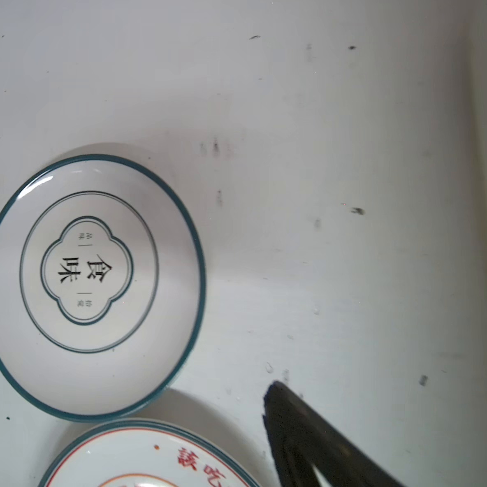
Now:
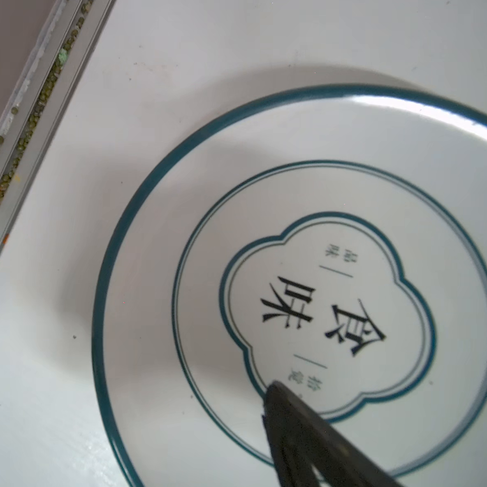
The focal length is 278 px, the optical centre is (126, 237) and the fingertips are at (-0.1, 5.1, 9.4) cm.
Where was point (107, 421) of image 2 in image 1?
[0, 366]
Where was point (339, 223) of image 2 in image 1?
[81, 221]
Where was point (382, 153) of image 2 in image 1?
[90, 183]
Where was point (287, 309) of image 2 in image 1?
[69, 272]
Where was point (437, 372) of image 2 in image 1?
[136, 274]
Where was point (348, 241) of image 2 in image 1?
[87, 228]
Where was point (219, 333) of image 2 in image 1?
[45, 297]
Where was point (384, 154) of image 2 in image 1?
[91, 184]
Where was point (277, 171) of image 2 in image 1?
[51, 207]
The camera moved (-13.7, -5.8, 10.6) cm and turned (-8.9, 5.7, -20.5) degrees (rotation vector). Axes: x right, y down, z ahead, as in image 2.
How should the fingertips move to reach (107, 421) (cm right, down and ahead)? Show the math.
Match in image 1: (0, 366)
Lens distortion: small
Without the rotation = (0, 366) rotated by (8.9, -5.7, 20.5) degrees = (-59, 267)
Disparity in x = -59 − 107 = -166 px
Pixels from centre = -59 − 126 = -185 px
Depth = (focal length × move right − pixels from centre × move ahead) / disparity = (278 × (-13.7) − (-185) × 10.6) / (-166) = (-3808.6 − (-1961)) / (-166) = -1847.6 / (-166) = 11.1 cm
Right of the camera ≈ -0.7 cm
Down from the camera ≈ 6.9 cm
Offset = (right, down, depth) − fingertips = (-0.7, 6.9, 11.1) − (-0.1, 5.1, 9.4) = (-0.6, 1.8, 1.7) cm
Would closing now pinch that exact spot? no
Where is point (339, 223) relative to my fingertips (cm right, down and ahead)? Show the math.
Match in image 1: (81, 221)
Lens distortion: small
Without the rotation = (81, 221) rotated by (8.9, -5.7, 20.5) degrees = (68, 156)
Disparity in x = 68 − 339 = -271 px
Pixels from centre = 68 − 126 = -58 px
Depth = (focal length × move right − pixels from centre × move ahead) / disparity = (278 × (-13.7) − (-58) × 10.6) / (-271) = (-3808.6 − (-614.8)) / (-271) = -3193.8 / (-271) = 11.8 cm
Right of the camera = (x − centre x) × depth / focal length = (339 − 126) × 11.8 / 278 = 9.0 cm
Down from the camera = (y − centre y) × depth / focal length = (223 − 237) × 11.8 / 278 = -0.6 cm
Offset = (right, down, depth) − fingertips = (9.0, -0.6, 11.8) − (-0.1, 5.1, 9.4) = (9.1, -5.7, 2.4) cm
Would closing now pinch that exact spot? no
